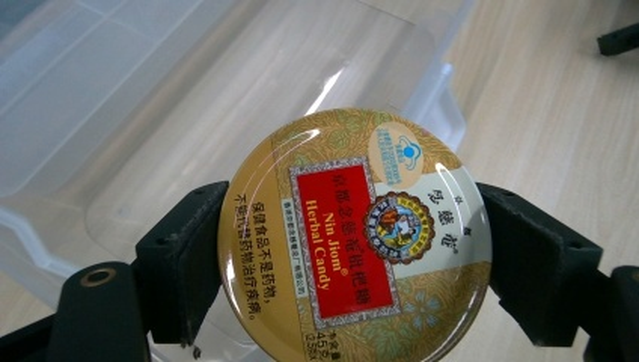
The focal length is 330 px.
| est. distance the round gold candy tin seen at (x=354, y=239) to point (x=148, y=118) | 0.257 m |
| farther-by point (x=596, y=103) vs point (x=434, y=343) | 0.205 m |
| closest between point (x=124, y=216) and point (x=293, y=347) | Point (x=293, y=347) |
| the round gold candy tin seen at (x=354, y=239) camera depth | 0.079 m |
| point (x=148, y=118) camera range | 0.274 m |
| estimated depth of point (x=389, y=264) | 0.078 m |
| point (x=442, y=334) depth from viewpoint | 0.075 m |
